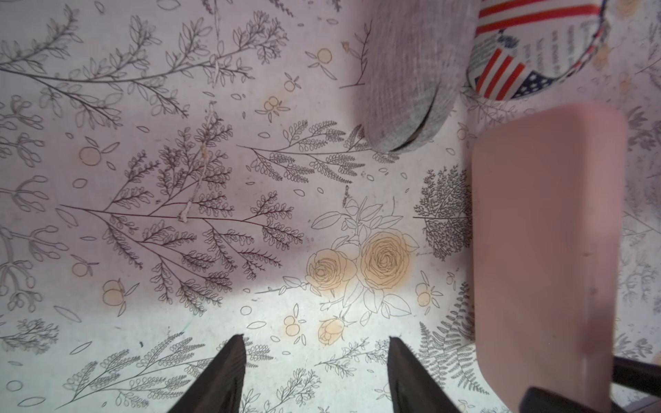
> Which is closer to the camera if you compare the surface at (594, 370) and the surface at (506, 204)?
the surface at (594, 370)
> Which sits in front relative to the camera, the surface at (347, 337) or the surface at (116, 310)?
the surface at (116, 310)
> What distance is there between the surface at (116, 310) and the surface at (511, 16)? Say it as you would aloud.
two hundred sixty-three millimetres
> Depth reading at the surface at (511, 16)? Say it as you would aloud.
one hundred twenty-six millimetres
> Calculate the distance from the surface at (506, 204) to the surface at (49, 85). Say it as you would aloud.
two hundred forty-five millimetres
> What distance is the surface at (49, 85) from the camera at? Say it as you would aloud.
one hundred ten millimetres
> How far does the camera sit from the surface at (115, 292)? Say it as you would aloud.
one hundred twenty-five millimetres
